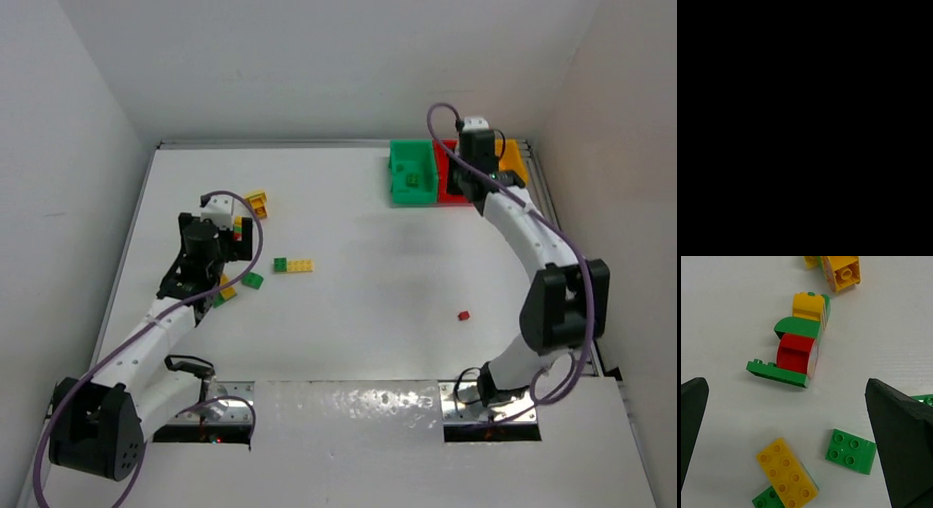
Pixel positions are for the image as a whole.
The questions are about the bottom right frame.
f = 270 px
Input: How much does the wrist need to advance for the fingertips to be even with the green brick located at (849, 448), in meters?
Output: 0.011
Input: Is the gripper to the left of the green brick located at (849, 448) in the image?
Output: Yes
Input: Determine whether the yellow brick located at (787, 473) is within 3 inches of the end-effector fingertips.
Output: No
